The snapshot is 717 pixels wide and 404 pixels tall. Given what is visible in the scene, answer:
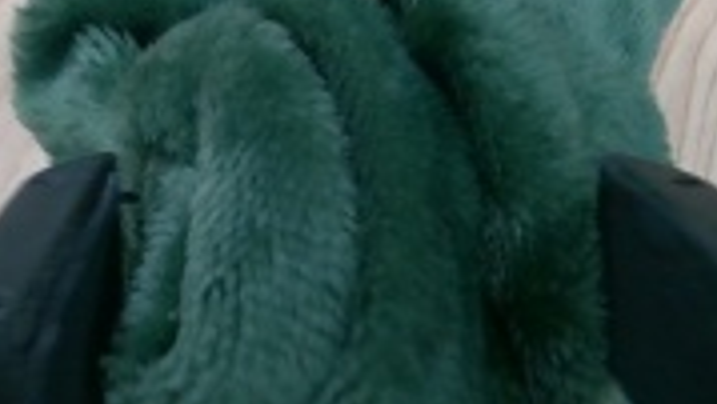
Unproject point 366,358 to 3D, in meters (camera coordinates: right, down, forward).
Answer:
(0.001, 0.014, 0.082)

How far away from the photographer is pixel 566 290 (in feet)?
0.312

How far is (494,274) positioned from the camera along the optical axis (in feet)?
0.305

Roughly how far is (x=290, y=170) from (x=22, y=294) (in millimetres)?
28

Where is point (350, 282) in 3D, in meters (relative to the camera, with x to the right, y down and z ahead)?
(-0.001, 0.008, 0.084)

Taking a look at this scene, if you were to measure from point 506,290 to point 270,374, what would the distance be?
0.028m

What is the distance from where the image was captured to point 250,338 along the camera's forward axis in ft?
0.260

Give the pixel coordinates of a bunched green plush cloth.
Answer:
(378,90)

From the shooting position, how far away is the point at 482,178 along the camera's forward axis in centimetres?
9.4

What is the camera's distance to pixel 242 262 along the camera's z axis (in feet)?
0.267

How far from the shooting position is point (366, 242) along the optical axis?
0.086 metres

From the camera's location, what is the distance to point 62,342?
0.075 meters

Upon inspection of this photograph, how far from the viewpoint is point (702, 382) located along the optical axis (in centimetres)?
8.2
